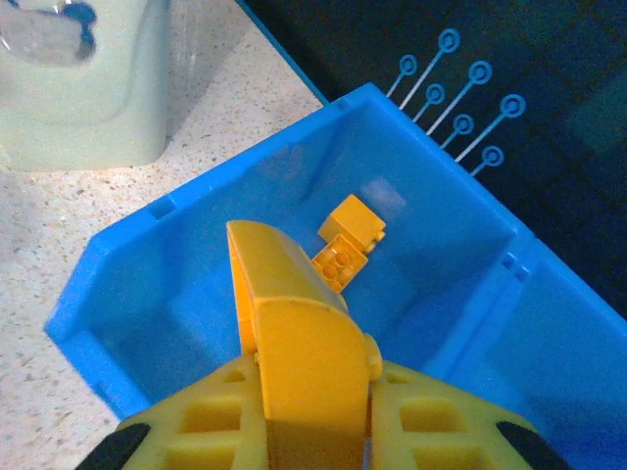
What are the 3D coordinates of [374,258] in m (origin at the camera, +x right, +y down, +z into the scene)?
(0.051, 0.016, 0.331)

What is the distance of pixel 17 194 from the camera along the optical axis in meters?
0.265

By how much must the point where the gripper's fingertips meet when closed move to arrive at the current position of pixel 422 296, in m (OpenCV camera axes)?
(0.088, 0.013, 0.226)

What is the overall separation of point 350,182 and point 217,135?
0.421 feet

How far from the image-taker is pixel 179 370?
24.4 centimetres

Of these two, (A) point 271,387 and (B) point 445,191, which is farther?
(B) point 445,191

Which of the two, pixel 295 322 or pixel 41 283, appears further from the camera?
pixel 41 283

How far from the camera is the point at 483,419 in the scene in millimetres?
63

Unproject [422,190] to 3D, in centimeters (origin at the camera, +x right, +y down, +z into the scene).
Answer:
(7.7, -3.5, 27.5)

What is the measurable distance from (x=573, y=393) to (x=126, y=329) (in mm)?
316

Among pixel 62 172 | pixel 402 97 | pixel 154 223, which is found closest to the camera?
pixel 154 223

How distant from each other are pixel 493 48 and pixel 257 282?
302mm

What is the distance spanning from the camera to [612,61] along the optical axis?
9.35 inches

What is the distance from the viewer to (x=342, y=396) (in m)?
0.066

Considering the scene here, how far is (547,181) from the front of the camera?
297 mm

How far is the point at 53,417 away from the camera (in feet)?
0.707

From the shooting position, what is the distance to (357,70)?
1.269ft

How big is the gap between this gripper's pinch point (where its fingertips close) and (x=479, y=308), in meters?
0.143

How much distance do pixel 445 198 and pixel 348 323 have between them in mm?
225

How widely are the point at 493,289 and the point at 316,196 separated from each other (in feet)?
0.555

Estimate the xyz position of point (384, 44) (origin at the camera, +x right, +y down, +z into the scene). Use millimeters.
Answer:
(64, -179, 351)

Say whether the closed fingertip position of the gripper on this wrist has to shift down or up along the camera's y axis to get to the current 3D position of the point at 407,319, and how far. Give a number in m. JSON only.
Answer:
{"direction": "down", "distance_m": 0.027}

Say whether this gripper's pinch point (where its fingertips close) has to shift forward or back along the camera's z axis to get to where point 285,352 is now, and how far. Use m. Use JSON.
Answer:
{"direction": "back", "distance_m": 0.031}

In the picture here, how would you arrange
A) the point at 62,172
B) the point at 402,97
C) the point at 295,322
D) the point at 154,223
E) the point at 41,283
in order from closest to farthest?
the point at 295,322
the point at 154,223
the point at 41,283
the point at 62,172
the point at 402,97

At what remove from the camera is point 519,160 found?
305 millimetres
